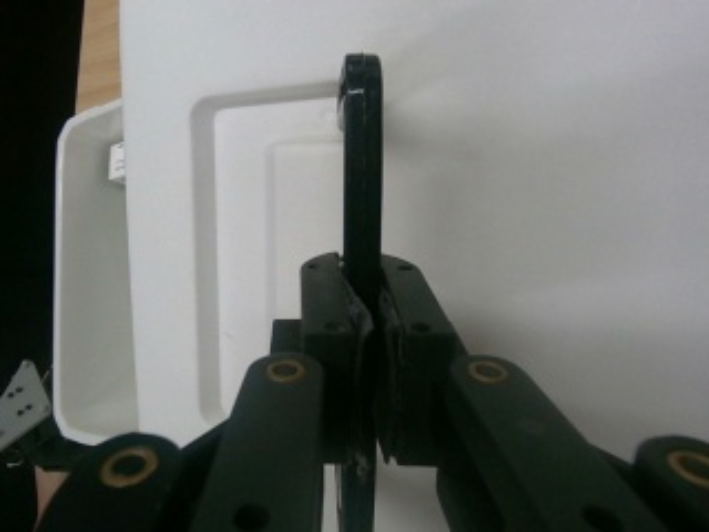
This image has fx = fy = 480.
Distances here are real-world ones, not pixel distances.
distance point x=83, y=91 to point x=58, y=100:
742 mm.
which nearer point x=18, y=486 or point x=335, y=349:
Point x=335, y=349.
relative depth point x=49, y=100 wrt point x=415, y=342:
1047 mm.
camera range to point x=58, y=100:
1141 mm.
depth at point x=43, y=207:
1152 mm.
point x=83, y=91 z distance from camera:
558 mm.
